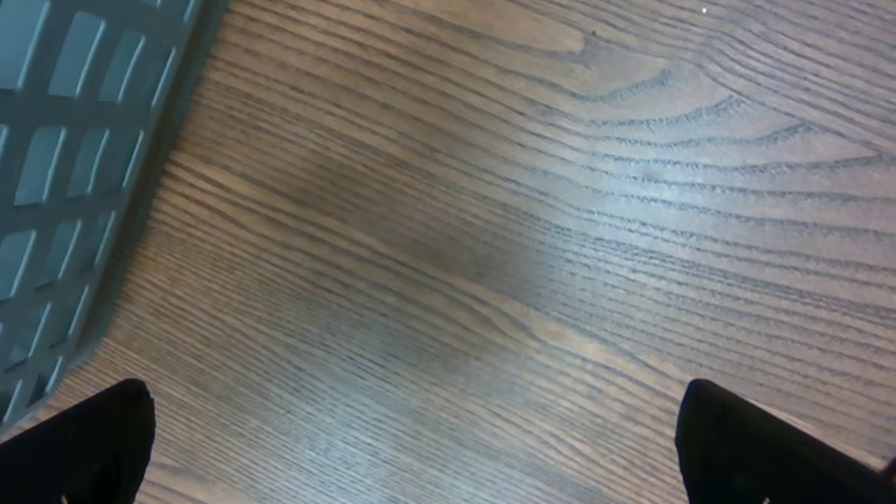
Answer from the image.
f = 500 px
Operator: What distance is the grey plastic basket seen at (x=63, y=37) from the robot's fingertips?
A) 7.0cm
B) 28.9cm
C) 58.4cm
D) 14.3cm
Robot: D) 14.3cm
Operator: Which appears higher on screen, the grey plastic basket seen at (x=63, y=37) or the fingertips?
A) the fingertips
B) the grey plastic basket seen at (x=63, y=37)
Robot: B) the grey plastic basket seen at (x=63, y=37)
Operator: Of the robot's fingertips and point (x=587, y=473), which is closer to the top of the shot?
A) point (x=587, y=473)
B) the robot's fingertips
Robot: B) the robot's fingertips
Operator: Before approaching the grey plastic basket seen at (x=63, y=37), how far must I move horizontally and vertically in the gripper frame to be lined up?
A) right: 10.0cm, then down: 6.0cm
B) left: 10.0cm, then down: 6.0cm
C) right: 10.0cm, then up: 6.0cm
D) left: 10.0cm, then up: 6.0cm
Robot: D) left: 10.0cm, then up: 6.0cm
